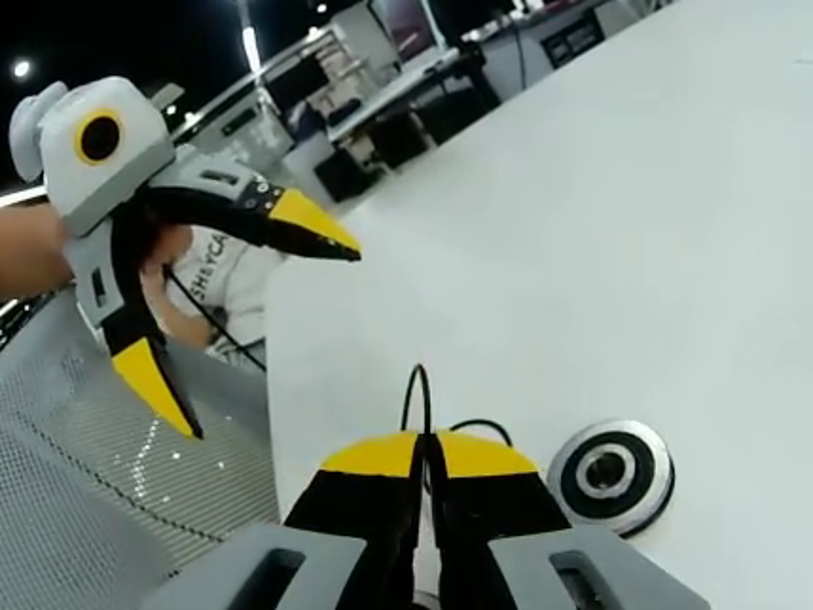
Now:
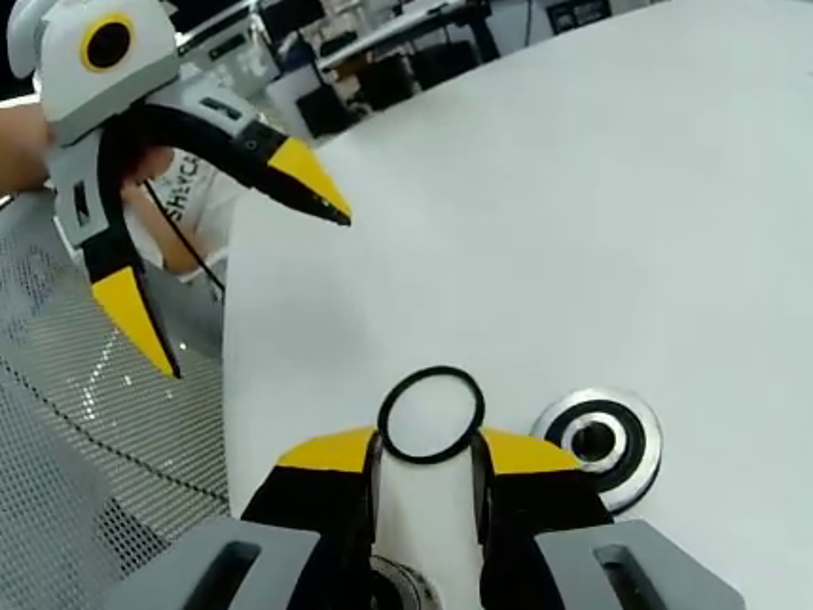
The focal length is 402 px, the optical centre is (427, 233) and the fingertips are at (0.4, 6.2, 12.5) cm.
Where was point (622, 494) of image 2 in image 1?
[632, 517]
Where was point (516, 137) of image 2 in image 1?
[527, 183]
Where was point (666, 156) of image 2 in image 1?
[667, 178]
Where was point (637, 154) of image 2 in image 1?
[641, 181]
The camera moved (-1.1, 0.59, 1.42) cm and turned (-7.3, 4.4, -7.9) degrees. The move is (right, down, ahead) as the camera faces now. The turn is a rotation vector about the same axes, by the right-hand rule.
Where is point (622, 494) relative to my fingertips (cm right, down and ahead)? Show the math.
In image 1: (632, 517)
Lens distortion: noticeable, but triangulation still works here
Without the rotation = (632, 517) rotated by (7.3, -4.4, 7.9) degrees = (548, 459)
Shift in x = 548 - 622 = -74 px
Pixels from centre = 548 - 427 = 121 px
Depth = (focal length × move right - pixels from centre × move ahead) / shift = (402 × (-1.1) - 121 × 1.42) / (-74) = (-442.2 - 171.82) / (-74) = -614.02 / (-74) = 8.3 cm
Right of the camera ≈ 5.3 cm
Down from the camera ≈ 7.1 cm
From the fingertips = (right, down, depth) - fingertips = (5.3, 7.1, 8.3) - (0.4, 6.2, 12.5) = (4.9, 0.9, -4.2) cm
Is that point where the fingertips would close? maybe
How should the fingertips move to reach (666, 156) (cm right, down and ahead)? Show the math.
In image 1: (667, 178)
Lens distortion: too large to triangulate
Estimated depth ≈ 22.9 cm
Right of the camera ≈ 15.9 cm
Down from the camera ≈ -5.1 cm
From the fingertips = (right, down, depth) - fingertips = (15.9, -5.1, 22.9) - (0.4, 6.2, 12.5) = (15.5, -11.3, 10.4) cm
Is that point where the fingertips would close? no
